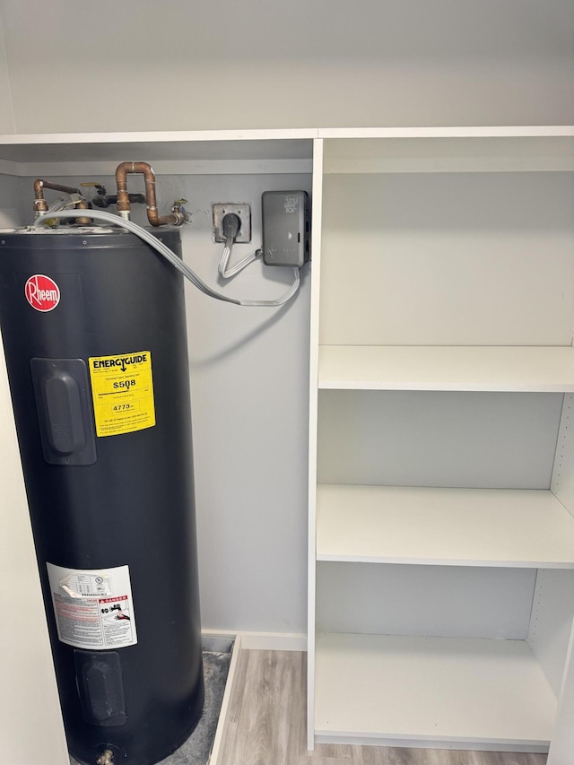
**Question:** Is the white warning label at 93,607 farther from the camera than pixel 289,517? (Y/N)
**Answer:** N.

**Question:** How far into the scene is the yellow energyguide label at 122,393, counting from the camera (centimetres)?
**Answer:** 179 cm.

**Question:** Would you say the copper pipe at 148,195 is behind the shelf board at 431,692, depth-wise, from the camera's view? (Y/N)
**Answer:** N.

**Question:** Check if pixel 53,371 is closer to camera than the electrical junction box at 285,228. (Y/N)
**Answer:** Y.

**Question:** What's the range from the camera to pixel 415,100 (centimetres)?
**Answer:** 206 cm.

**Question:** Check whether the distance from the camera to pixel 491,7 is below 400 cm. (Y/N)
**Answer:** Y.

